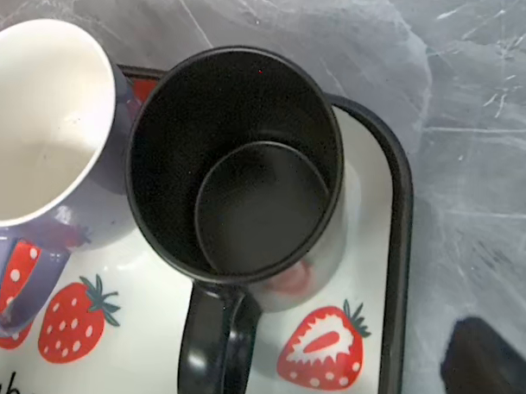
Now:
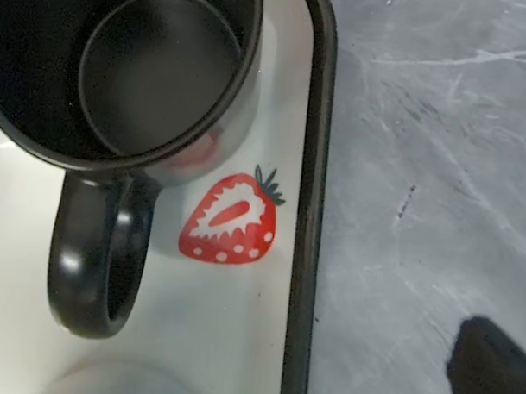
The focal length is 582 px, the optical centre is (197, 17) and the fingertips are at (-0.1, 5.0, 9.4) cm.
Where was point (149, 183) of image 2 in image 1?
[253, 303]
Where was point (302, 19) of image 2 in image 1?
[382, 171]
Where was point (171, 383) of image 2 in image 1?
out of view
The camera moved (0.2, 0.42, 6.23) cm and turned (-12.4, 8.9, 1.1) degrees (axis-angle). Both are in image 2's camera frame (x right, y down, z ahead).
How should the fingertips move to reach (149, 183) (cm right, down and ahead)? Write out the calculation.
In image 1: (253, 303)
Lens distortion: small, but non-square pixels can throw off triangulation
Depth ≈ 19.3 cm
Right of the camera ≈ -1.6 cm
Down from the camera ≈ 5.2 cm
Offset = (right, down, depth) − fingertips = (-1.6, 5.2, 19.3) − (-0.1, 5.0, 9.4) = (-1.5, 0.2, 9.9) cm
Between the fingers? no
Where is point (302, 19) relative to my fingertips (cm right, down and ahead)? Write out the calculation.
In image 1: (382, 171)
Lens distortion: small
Without the rotation = (382, 171) rotated by (12.4, -8.9, -1.1) degrees = (284, 36)
Disparity in x = 284 − 302 = -18 px
Pixels from centre = 284 − 197 = 87 px
Depth = (focal length × move right − pixels from centre × move ahead) ÷ disparity = (582 × 0.2 − 87 × 6.23) ÷ (-18) = (116.4 − 542.01) ÷ (-18) = -425.61 ÷ (-18) = 23.6 cm
Right of the camera = (x − centre x) × depth ÷ focal length = (302 − 197) × 23.6 ÷ 582 = 4.3 cm
Down from the camera = (y − centre y) × depth ÷ focal length = (19 − 17) × 23.6 ÷ 582 = 0.1 cm
Offset = (right, down, depth) − fingertips = (4.3, 0.1, 23.6) − (-0.1, 5.0, 9.4) = (4.4, -4.9, 14.2) cm
Between the fingers? no
